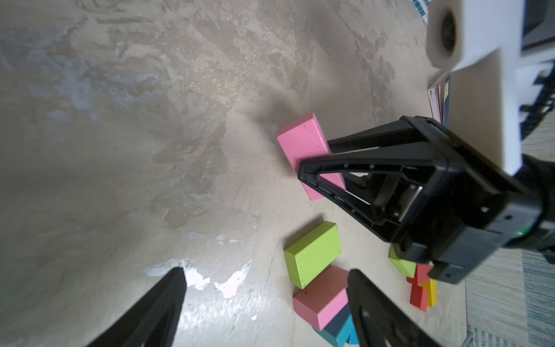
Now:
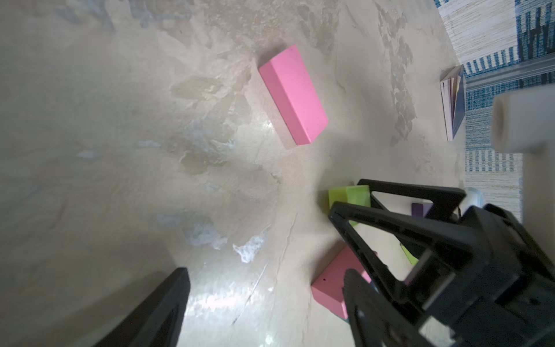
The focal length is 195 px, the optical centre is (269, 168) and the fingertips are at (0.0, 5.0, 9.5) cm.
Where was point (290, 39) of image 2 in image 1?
[263, 87]
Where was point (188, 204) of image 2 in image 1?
[172, 254]
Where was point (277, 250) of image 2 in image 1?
[259, 282]
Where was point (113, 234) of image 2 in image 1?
[106, 290]
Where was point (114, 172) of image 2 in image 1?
[105, 238]
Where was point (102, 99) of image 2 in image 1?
[92, 179]
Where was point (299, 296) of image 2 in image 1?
[282, 321]
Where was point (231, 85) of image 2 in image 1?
[208, 141]
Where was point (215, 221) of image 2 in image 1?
[198, 265]
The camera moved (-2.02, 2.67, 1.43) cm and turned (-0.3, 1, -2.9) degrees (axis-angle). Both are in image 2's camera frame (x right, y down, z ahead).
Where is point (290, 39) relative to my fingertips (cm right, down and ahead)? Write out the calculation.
In image 1: (263, 87)
Lens distortion: small
Corrected for the turn = (263, 87) rotated by (0.3, -1, 2.9) degrees = (264, 85)
Disparity in y = 85 - 39 = 46 px
Pixels from centre = 85 - 168 = -83 px
Depth = (focal length * move down - pixels from centre * move ahead) / disparity = (195 * 2.67 - (-83) * 1.43) / 46 = (520.65 - (-118.69)) / 46 = 639.34 / 46 = 13.9 cm
Right of the camera ≈ 1.5 cm
Down from the camera ≈ -8.7 cm
Offset = (right, down, depth) - fingertips = (1.5, -8.7, 13.9) - (0.0, 5.0, 9.5) = (1.5, -13.7, 4.4) cm
Would the fingertips close on that exact spot? no
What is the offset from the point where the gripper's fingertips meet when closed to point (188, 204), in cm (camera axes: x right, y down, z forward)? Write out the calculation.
In image 1: (172, 254)
Lens distortion: small
Corrected for the turn = (172, 254) rotated by (0.3, -1, 2.9) degrees = (164, 248)
Disparity in y = 248 - 204 = 44 px
Pixels from centre = 248 - 168 = 80 px
Depth = (focal length * move down - pixels from centre * move ahead) / disparity = (195 * 2.67 - 80 * 1.43) / 44 = (520.65 - 114.4) / 44 = 406.25 / 44 = 9.2 cm
Right of the camera = (x - centre x) * depth / focal length = (188 - 269) * 9.2 / 195 = -3.8 cm
Down from the camera = (y - centre y) * depth / focal length = (204 - 168) * 9.2 / 195 = 1.7 cm
Offset = (right, down, depth) - fingertips = (-3.8, 1.7, 9.2) - (0.0, 5.0, 9.5) = (-3.8, -3.3, -0.3) cm
Would the fingertips close on that exact spot? no
